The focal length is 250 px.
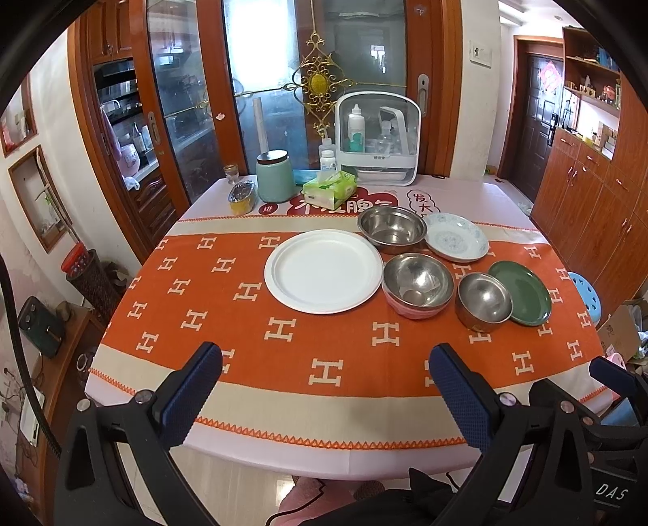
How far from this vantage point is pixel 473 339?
358 mm

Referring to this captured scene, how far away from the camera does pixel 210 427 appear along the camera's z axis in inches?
11.18

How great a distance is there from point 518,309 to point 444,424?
0.282 metres

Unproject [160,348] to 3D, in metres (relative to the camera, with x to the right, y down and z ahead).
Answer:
(-0.296, 0.136, 0.374)

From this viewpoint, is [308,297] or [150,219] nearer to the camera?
[308,297]

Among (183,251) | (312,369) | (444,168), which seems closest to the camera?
(312,369)

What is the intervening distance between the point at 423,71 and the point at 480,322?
2.572ft

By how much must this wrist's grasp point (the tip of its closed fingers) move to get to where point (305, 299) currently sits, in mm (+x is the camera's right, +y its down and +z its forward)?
(-30, 9, 309)

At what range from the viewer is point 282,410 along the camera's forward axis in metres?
0.306

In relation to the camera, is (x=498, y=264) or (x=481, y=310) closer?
(x=481, y=310)

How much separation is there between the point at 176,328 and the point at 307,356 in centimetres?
25.6

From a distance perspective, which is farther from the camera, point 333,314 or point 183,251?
point 183,251

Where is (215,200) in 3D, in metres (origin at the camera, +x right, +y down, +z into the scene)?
(-0.358, -0.250, 0.758)

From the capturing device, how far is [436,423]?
27.3 cm

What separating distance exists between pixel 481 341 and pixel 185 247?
694 mm

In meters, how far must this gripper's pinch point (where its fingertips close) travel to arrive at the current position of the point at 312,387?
0.237

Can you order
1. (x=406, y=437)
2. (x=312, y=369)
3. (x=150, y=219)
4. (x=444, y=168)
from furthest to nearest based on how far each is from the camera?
(x=150, y=219) > (x=444, y=168) > (x=312, y=369) > (x=406, y=437)

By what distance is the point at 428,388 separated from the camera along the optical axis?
12.31 inches

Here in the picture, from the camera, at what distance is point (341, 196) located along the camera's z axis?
64.1cm

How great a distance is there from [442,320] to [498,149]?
354.9cm

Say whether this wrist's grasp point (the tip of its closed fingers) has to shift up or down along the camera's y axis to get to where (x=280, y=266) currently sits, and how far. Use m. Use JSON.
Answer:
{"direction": "up", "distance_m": 0.051}

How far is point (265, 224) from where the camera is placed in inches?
24.55

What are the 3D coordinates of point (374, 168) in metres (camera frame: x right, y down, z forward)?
(0.160, -0.324, 0.703)

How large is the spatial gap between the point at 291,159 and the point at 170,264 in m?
0.585

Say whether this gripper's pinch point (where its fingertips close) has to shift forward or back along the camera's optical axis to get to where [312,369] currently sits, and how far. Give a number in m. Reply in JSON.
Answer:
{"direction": "forward", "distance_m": 0.220}

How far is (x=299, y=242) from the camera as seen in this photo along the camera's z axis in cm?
53.9

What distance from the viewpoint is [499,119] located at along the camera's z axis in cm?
218.0
